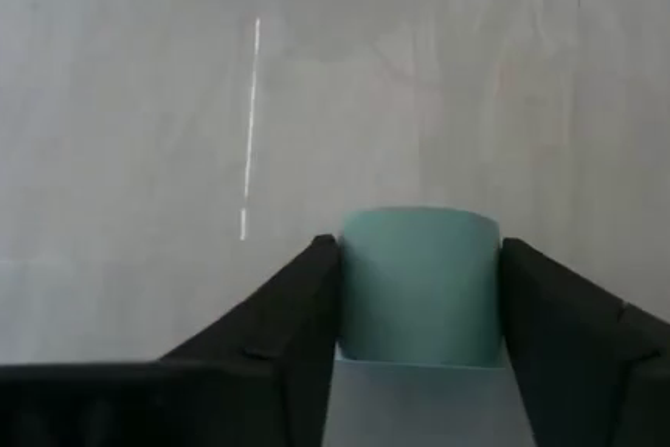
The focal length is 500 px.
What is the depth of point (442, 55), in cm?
12.0
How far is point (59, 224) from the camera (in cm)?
10.7
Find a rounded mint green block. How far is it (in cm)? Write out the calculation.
Pixel: (419, 252)
Opposite edges: (420, 208), (420, 363)
Apparent size = 363 - 208 = 155 px
Real size ≈ 2.8 cm
Depth = focal length * real size / apparent size = 500 * 2.8 / 155 = 9.0 cm
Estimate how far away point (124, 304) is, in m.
0.10
